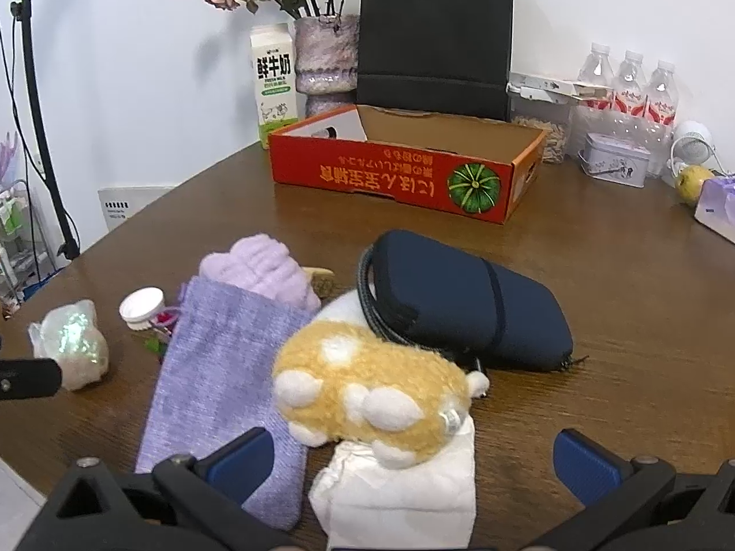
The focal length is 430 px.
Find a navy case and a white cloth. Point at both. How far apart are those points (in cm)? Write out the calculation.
Navy case: at (472, 301), depth ≈ 23.7 cm
White cloth: at (403, 492), depth ≈ 19.6 cm
Offset in the image plane ≈ 10.1 cm
Depth offset = 23.7 − 19.6 = 4.1 cm
Distance = √(offset in the image plane² + depth offset²) = √(10.1² + 4.1²) = 10.9 cm
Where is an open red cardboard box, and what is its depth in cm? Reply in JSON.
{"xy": [403, 174], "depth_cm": 45.7}
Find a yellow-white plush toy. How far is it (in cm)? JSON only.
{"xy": [368, 376], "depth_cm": 19.3}
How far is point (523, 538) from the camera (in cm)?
19.0
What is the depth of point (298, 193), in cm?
50.9
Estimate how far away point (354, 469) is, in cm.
20.8
